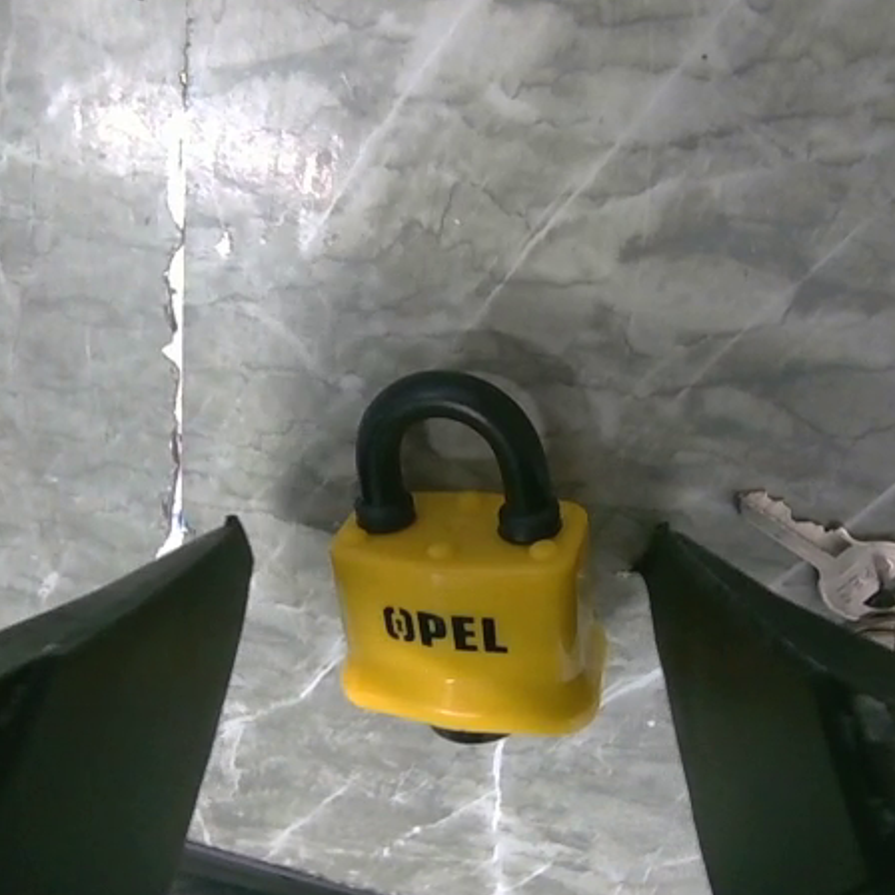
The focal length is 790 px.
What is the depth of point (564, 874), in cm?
21.6
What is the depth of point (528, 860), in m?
0.215
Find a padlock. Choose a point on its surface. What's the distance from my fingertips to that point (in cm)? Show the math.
Where the fingertips would meet: pixel (445, 542), depth ≈ 14.9 cm
Padlock: pixel (474, 634), depth ≈ 13.2 cm
Forward = object depth - fingertip depth = 13.2 - 14.9 = -1.7 cm
Right of the fingertips ≈ 0.6 cm
Down from the fingertips ≈ 1.3 cm
Total distance = sqrt(forward^2 + right^2 + down^2) = sqrt((-1.7)^2 + 0.6^2 + 1.3^2) = 2.2 cm
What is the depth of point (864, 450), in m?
0.133
